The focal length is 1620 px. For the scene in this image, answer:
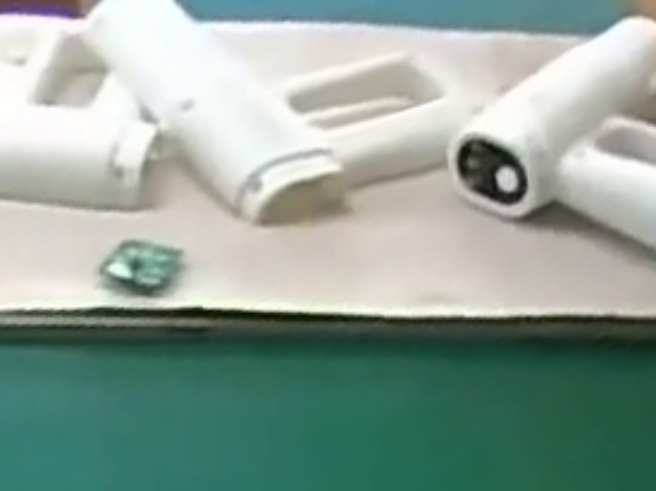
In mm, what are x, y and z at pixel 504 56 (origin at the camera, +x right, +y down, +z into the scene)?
(116, -125, 1087)

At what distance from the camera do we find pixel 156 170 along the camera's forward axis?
948mm

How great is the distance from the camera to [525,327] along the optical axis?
0.840 metres

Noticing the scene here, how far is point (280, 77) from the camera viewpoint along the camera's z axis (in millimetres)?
1002

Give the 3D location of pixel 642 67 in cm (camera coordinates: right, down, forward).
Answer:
(18.7, -10.6, 98.8)

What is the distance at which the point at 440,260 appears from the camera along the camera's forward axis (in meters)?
0.885

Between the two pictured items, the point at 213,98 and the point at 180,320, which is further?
the point at 213,98

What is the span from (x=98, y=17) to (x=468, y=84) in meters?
0.235

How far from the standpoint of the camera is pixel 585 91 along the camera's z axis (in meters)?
0.944

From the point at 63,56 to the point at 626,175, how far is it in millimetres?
360

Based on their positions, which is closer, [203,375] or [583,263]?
[203,375]

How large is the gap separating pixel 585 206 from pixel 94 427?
31.1cm

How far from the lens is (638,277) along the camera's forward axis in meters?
0.883

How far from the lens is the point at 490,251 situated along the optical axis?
0.895m

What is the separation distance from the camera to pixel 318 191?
36.08 inches

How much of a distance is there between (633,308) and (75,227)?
0.301 m

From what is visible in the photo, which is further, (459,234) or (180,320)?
(459,234)

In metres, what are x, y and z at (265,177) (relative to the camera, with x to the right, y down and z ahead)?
(-0.035, -0.038, 0.905)

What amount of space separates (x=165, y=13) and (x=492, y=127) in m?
0.217

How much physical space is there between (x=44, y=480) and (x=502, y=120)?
343 millimetres

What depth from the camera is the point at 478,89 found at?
40.07 inches
